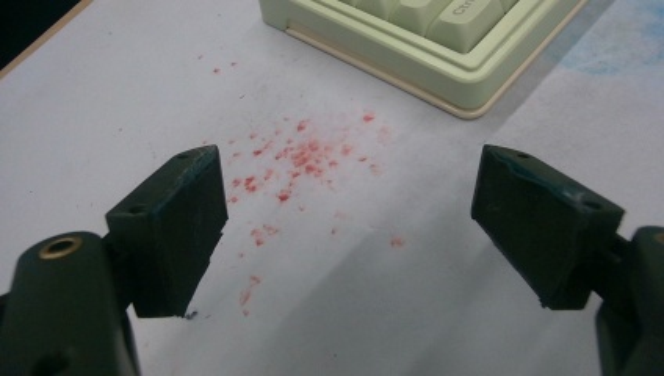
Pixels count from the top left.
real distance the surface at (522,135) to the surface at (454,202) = 4 cm
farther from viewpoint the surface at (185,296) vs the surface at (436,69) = the surface at (436,69)
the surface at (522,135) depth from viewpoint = 12 cm
